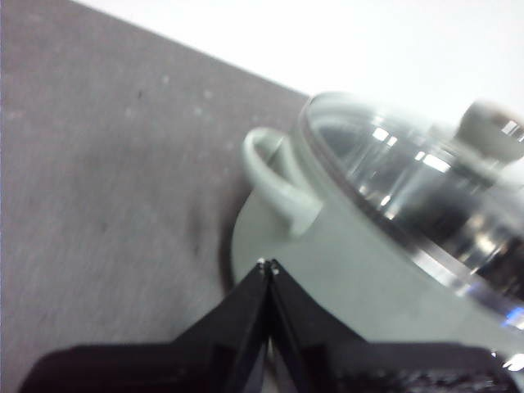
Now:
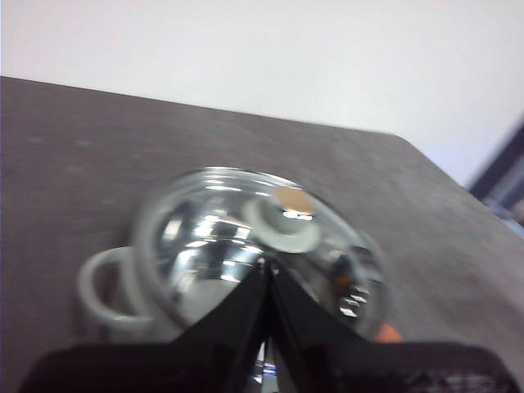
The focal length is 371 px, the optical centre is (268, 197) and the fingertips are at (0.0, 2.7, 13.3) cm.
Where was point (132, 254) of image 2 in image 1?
[289, 139]
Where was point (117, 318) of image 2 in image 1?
[285, 190]
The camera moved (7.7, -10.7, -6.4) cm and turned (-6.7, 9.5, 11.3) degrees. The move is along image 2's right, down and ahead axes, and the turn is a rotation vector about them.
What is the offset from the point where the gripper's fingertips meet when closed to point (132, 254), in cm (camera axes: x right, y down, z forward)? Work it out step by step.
Match in image 1: (289, 139)
Lens distortion: small
Without the rotation = (289, 139) rotated by (6.7, -9.5, -11.3) degrees = (211, 96)
Shift in y = 96 − 254 = -158 px
Pixels from centre = 96 − 197 = -101 px
Depth = (focal length × move down − pixels from centre × move ahead) / shift = (371 × (-10.7) − (-101) × (-6.4)) / (-158) = (-3969.7 − 646.4) / (-158) = -4616.1 / (-158) = 29.2 cm
Right of the camera = (x − centre x) × depth / focal length = (132 − 268) × 29.2 / 371 = -10.7 cm
Down from the camera = (y − centre y) × depth / focal length = (254 − 197) × 29.2 / 371 = 4.5 cm
From the fingertips = (right, down, depth) − fingertips = (-10.7, 4.5, 29.2) − (0.0, 2.7, 13.3) = (-10.7, 1.8, 15.9) cm
Would the fingertips close on that exact spot? no
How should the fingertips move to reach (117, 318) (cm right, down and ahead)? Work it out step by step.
Match in image 1: (285, 190)
Lens distortion: small
Without the rotation = (285, 190) rotated by (6.7, -9.5, -11.3) degrees = (217, 149)
Shift in y = 149 − 318 = -169 px
Pixels from centre = 149 − 197 = -48 px
Depth = (focal length × move down − pixels from centre × move ahead) / shift = (371 × (-10.7) − (-48) × (-6.4)) / (-169) = (-3969.7 − 307.2) / (-169) = -4276.9 / (-169) = 25.3 cm
Right of the camera = (x − centre x) × depth / focal length = (117 − 268) × 25.3 / 371 = -10.3 cm
Down from the camera = (y − centre y) × depth / focal length = (318 − 197) × 25.3 / 371 = 8.3 cm
From the fingertips = (right, down, depth) − fingertips = (-10.3, 8.3, 25.3) − (0.0, 2.7, 13.3) = (-10.3, 5.6, 12.0) cm
Would the fingertips close on that exact spot? no
